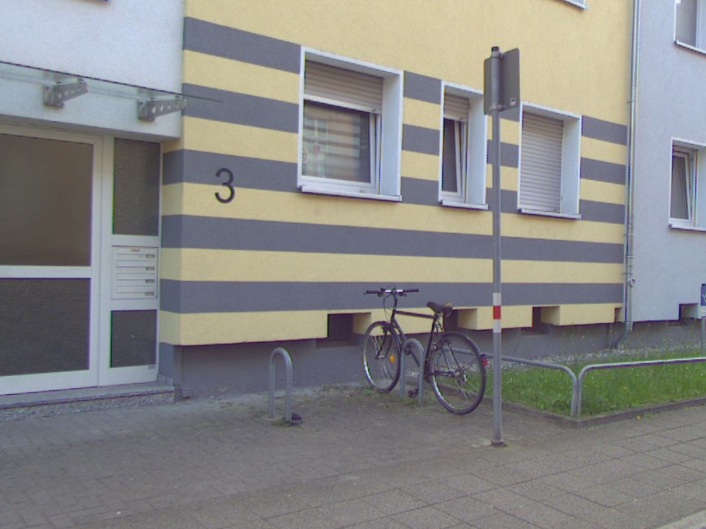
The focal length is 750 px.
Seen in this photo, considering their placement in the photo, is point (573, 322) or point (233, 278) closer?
point (233, 278)

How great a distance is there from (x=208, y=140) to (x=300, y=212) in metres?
1.14

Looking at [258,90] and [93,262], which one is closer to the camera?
[93,262]

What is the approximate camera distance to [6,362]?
6313mm

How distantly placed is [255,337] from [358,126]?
2774 millimetres

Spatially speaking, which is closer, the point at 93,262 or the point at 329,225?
the point at 93,262

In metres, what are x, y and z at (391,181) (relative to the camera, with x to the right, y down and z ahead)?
(0.43, -0.87, 8.22)

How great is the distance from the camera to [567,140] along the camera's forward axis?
10129mm

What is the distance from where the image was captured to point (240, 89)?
22.9 ft

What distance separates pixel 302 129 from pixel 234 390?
2497 mm

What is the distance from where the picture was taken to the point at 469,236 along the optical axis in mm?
8755

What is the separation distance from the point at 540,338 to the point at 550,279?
79cm

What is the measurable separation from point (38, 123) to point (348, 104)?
3126 millimetres

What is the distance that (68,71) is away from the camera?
20.2 feet

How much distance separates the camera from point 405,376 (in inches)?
279

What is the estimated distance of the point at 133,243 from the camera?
6.88 m

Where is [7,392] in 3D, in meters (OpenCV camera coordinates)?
(-2.75, 0.99, 6.26)

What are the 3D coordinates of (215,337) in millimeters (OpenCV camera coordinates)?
(-1216, 634, 6829)

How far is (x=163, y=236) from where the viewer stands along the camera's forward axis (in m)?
7.00

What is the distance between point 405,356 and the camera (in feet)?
23.2

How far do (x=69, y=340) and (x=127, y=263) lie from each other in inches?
31.5

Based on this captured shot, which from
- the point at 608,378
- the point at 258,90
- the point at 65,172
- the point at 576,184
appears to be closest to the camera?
the point at 258,90

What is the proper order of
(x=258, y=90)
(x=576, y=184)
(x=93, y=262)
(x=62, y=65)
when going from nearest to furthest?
1. (x=62, y=65)
2. (x=93, y=262)
3. (x=258, y=90)
4. (x=576, y=184)
